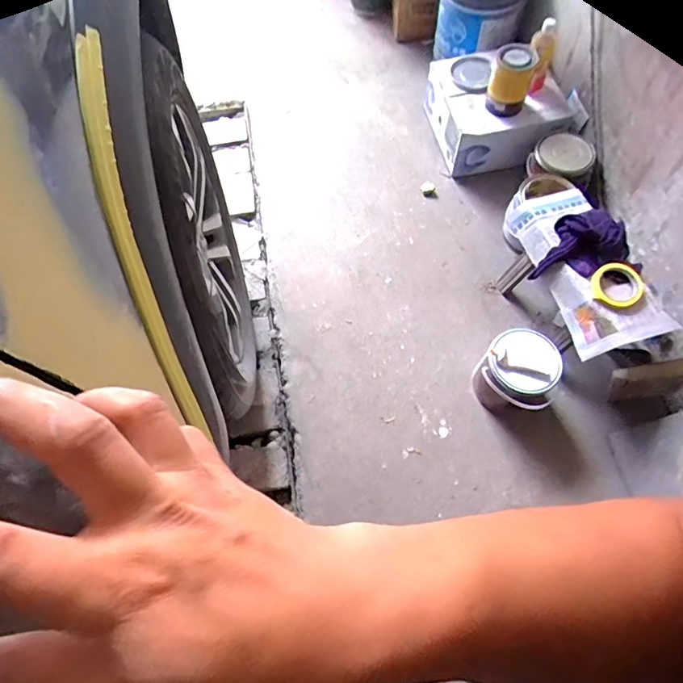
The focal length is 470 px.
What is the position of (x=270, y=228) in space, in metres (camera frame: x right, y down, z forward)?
(-0.215, -0.341, 1.408)

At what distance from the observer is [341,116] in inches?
61.97

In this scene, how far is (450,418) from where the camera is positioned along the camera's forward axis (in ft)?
3.700

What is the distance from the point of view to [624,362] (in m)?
1.118

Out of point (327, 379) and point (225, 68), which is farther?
point (225, 68)

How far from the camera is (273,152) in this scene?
1537 mm

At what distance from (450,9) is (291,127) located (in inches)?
24.37

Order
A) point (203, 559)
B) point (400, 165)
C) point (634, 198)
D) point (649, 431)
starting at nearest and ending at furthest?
point (203, 559) < point (649, 431) < point (634, 198) < point (400, 165)

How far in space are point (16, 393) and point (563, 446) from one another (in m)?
1.162

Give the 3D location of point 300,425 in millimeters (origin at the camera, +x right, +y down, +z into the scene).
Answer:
(-99, 202, 1132)

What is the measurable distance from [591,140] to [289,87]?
1.039 meters

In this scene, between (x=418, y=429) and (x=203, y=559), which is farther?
(x=418, y=429)

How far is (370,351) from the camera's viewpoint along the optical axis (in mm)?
1196

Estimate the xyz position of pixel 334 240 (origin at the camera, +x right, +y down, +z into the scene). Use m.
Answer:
(-0.020, -0.292, 1.362)

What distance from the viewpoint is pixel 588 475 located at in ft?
3.651

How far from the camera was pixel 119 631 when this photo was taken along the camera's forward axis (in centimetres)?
13.4

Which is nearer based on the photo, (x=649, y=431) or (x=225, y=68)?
(x=649, y=431)

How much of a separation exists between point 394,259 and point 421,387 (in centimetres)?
38.4

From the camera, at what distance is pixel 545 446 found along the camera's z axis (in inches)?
43.48

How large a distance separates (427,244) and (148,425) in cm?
122.7

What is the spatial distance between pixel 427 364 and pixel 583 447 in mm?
411

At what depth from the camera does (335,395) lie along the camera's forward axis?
115.5 cm

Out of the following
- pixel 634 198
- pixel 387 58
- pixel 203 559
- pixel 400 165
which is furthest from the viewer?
pixel 387 58
